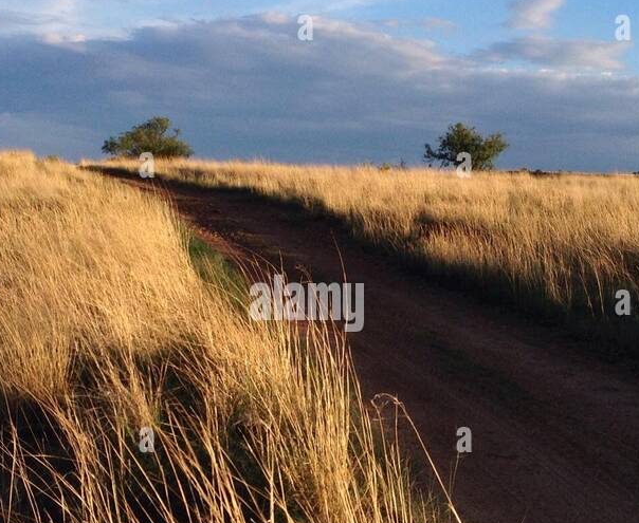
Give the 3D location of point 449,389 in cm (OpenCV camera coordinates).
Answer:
(107, 106, 662)

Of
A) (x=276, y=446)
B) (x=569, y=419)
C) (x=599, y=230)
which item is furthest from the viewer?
(x=599, y=230)

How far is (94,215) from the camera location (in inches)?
475

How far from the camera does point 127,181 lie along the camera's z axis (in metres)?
29.0

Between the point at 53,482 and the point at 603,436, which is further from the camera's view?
the point at 603,436

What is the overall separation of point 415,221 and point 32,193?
29.3 feet

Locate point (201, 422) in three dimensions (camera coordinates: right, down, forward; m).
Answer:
(-0.69, 0.94, 4.66)

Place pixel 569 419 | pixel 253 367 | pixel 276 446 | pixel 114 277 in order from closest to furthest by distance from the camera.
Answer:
pixel 276 446 < pixel 253 367 < pixel 569 419 < pixel 114 277

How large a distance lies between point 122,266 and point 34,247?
201 centimetres

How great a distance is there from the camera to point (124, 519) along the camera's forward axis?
3.77 meters

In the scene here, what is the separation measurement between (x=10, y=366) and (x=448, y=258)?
298 inches

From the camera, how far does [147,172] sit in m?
32.2

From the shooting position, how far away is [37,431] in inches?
197

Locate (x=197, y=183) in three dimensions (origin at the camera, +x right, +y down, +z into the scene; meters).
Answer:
(-4.43, -2.77, 29.79)

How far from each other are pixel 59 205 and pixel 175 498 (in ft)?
39.4

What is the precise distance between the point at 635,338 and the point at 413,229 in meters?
6.88

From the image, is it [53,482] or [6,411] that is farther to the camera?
[6,411]

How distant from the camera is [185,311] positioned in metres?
6.28

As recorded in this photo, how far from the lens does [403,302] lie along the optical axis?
10126mm

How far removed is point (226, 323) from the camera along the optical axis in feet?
18.8

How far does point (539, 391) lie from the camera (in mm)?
6603

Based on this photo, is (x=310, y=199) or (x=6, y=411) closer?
(x=6, y=411)

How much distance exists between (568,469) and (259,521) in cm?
222
